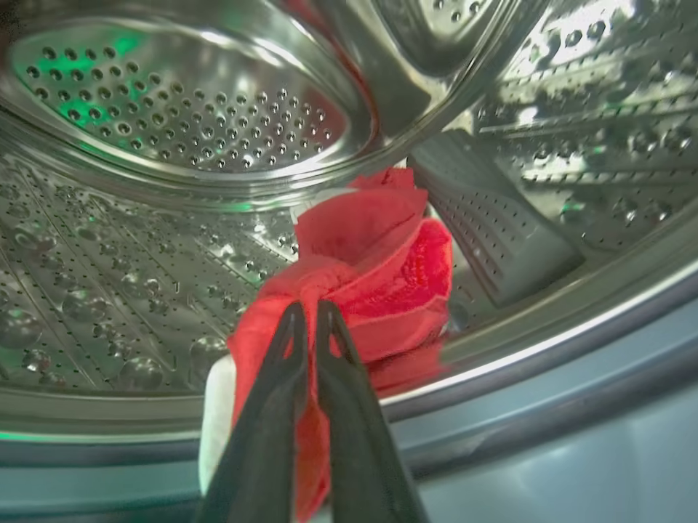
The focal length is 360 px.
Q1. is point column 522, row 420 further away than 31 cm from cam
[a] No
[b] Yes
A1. [a]

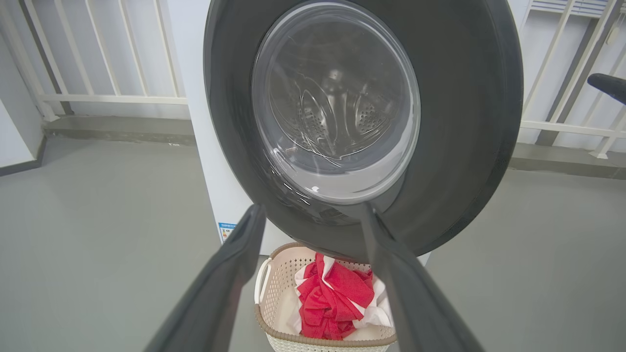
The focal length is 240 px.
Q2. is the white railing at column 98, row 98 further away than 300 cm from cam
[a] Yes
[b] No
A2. [b]

